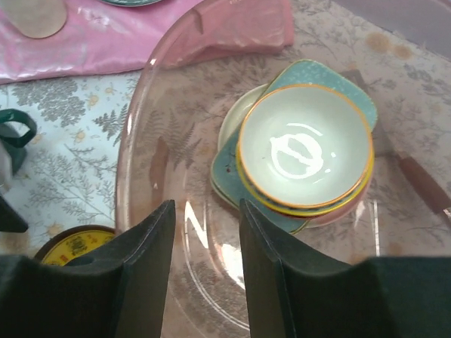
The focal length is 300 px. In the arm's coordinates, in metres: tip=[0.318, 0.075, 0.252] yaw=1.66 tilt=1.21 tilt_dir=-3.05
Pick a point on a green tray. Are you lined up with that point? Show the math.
Green tray: pixel (322, 78)
Spot straight below the gripper: (207, 246)
Offset right in the picture ≈ 0.150 m
Offset up in the picture ≈ 0.209 m
Picture right, in the arm's axes = (cos(yaw), sin(yaw)) = (cos(1.66), sin(1.66)) = (-0.089, 0.996)
Picture up, in the arm's axes = (-sin(yaw), cos(yaw)) = (-0.996, -0.089)
Move = offset right * picture right + offset up * picture up = 0.150 * (-0.089, 0.996) + 0.209 * (-0.996, -0.089) = (-0.222, 0.131) m
New position = tip + move = (0.318, 0.075) + (-0.222, 0.131) = (0.096, 0.206) m
Distance to move = sqrt((-0.222)^2 + 0.131^2) = 0.258 m
Lined up (within 0.02 m)? 0.258 >= 0.02, so no
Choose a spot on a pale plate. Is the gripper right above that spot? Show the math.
Pale plate: pixel (232, 124)
Spot straight below the gripper: (207, 246)
Offset right in the picture ≈ 0.033 m
Offset up in the picture ≈ 0.163 m
Picture right, in the arm's axes = (cos(yaw), sin(yaw)) = (cos(1.66), sin(1.66)) = (-0.089, 0.996)
Picture up, in the arm's axes = (-sin(yaw), cos(yaw)) = (-0.996, -0.089)
Move = offset right * picture right + offset up * picture up = 0.033 * (-0.089, 0.996) + 0.163 * (-0.996, -0.089) = (-0.165, 0.018) m
New position = tip + move = (0.318, 0.075) + (-0.165, 0.018) = (0.153, 0.093) m
Distance to move = sqrt((-0.165)^2 + 0.018^2) = 0.166 m
Lined up (within 0.02 m)? 0.166 >= 0.02, so no
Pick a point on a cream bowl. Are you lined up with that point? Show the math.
Cream bowl: pixel (304, 146)
Spot straight below the gripper: (207, 246)
Offset right in the picture ≈ 0.087 m
Offset up in the picture ≈ 0.076 m
Picture right, in the arm's axes = (cos(yaw), sin(yaw)) = (cos(1.66), sin(1.66)) = (-0.089, 0.996)
Picture up, in the arm's axes = (-sin(yaw), cos(yaw)) = (-0.996, -0.089)
Move = offset right * picture right + offset up * picture up = 0.087 * (-0.089, 0.996) + 0.076 * (-0.996, -0.089) = (-0.083, 0.080) m
New position = tip + move = (0.318, 0.075) + (-0.083, 0.080) = (0.235, 0.155) m
Distance to move = sqrt((-0.083)^2 + 0.080^2) = 0.115 m
Lined up (within 0.02 m)? 0.115 >= 0.02, so no
